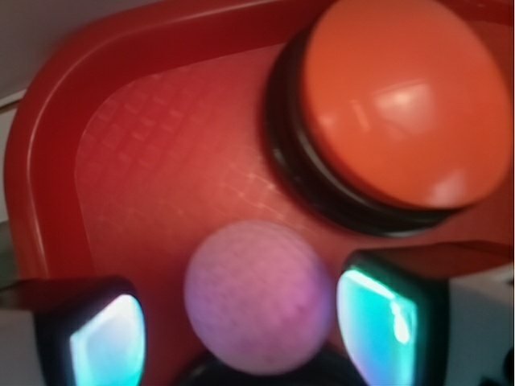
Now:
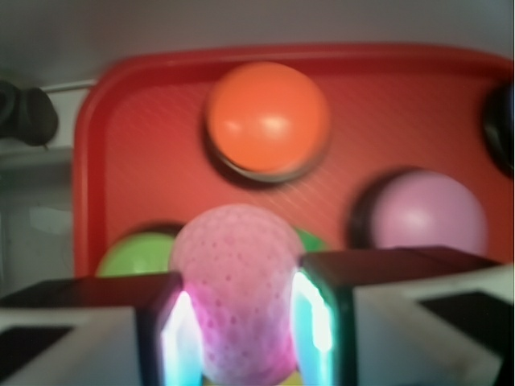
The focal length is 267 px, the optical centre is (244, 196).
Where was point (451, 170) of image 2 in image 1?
out of view
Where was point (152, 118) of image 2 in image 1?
[166, 126]
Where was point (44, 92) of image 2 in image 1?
out of view
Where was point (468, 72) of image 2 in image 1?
out of view
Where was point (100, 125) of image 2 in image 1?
[64, 158]
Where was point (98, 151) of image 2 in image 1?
[71, 213]
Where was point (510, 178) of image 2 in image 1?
out of view
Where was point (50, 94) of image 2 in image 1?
out of view
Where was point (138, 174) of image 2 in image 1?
[162, 243]
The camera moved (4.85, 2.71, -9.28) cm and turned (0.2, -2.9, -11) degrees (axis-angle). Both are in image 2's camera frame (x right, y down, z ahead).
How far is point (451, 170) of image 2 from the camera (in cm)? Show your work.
Match in image 1: out of view, so can't triangulate
Depth by eye ≈ 19.4 cm
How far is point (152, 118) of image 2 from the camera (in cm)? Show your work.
Match in image 1: (166, 126)
Lens distortion: small
Corrected for the turn = (166, 126) rotated by (-0.2, 2.9, 11) degrees = (195, 116)
Shift in x = 195 − 152 = 43 px
Pixels from centre = 195 − 244 = -49 px
Depth = (focal length × move right − pixels from centre × move ahead) ÷ shift = (267 × 4.85 − (-49) × (-9.28)) ÷ 43 = (1294.95 − 454.72) ÷ 43 = 840.23 ÷ 43 = 19.5 cm
